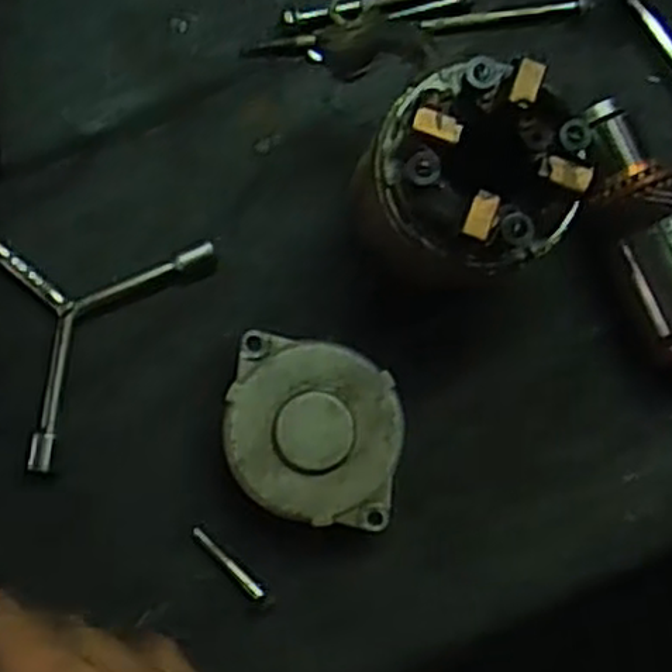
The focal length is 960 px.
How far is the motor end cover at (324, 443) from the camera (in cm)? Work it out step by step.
Edge pixels: (313, 340), (313, 526)
True size ≈ 8.2 cm
Size in pixels = 526 − 340 = 186 px
Depth = focal length × true size ÷ size in pixels = 960 × 8.2 ÷ 186 = 42.3 cm
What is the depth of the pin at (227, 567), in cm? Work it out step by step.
Edge pixels: (192, 528), (265, 601)
True size ≈ 4.6 cm
Size in pixels = √((265 − 192)² + (601 − 528)²) = 103 px
Depth = focal length × true size ÷ size in pixels = 960 × 4.6 ÷ 103 = 42.9 cm
